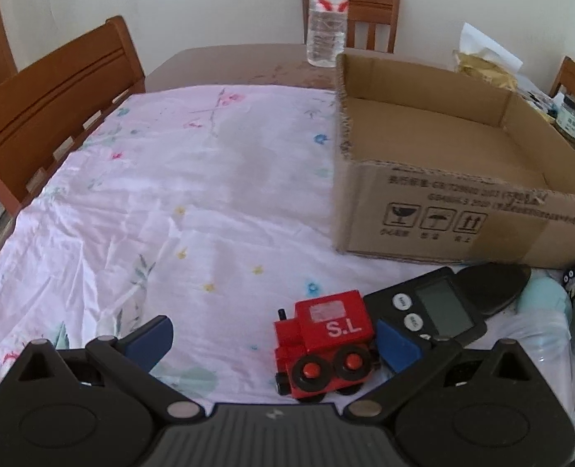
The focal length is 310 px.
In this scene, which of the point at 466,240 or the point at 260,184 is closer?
the point at 466,240

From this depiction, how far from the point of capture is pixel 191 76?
0.46 metres

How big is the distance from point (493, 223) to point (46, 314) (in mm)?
314

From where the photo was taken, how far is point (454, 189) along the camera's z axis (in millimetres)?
154

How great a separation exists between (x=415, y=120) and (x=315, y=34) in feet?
0.81

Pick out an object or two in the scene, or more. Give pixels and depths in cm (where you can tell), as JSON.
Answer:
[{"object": "black digital spoon scale", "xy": [435, 311], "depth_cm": 15.9}, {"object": "water bottle", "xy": [327, 17]}, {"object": "open cardboard box", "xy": [464, 153], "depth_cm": 28.2}, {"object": "red toy train", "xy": [326, 344], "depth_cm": 13.8}]

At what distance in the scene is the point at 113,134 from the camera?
1.064ft

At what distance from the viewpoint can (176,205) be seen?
23.5 centimetres

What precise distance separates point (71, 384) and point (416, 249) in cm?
20.0

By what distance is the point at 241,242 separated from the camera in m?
0.21

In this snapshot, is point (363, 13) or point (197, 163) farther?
point (363, 13)

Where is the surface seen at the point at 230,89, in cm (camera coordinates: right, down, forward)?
(-7.7, -20.0, 39.0)

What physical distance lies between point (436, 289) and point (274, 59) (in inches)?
20.01

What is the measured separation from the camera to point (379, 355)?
14.1 cm

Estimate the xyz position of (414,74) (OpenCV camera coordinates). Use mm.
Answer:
(157, -196, 320)

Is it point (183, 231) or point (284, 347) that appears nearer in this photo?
point (284, 347)

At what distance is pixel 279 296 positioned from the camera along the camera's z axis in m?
0.19

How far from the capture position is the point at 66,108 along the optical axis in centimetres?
37.4
